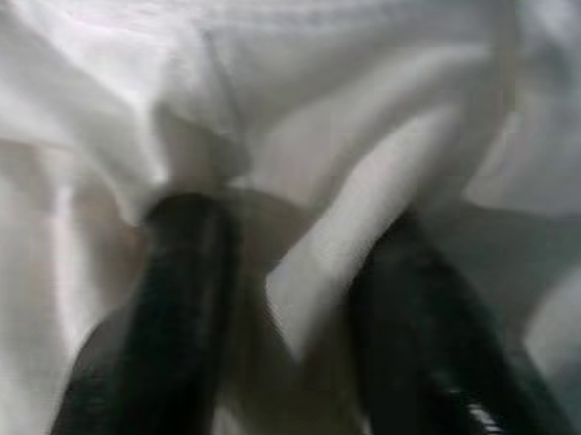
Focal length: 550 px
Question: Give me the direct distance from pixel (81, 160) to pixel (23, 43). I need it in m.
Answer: 0.028

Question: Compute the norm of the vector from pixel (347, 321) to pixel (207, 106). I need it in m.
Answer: 0.038

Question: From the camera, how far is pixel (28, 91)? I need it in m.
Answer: 0.089

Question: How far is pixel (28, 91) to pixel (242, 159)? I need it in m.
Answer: 0.038

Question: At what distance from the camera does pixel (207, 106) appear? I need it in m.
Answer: 0.081

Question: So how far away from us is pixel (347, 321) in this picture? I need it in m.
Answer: 0.080

